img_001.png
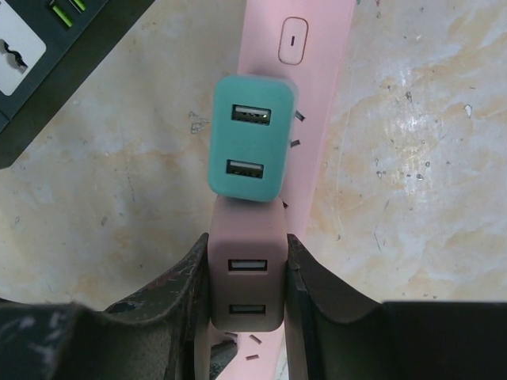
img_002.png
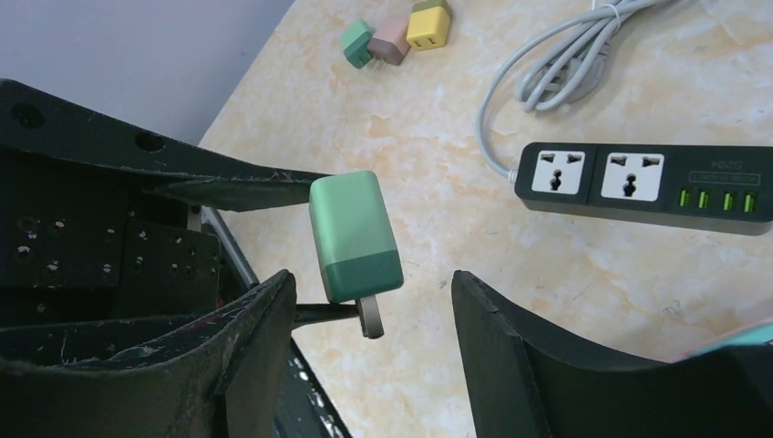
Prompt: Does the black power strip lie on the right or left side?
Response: Right

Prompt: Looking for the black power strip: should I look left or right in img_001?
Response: Left

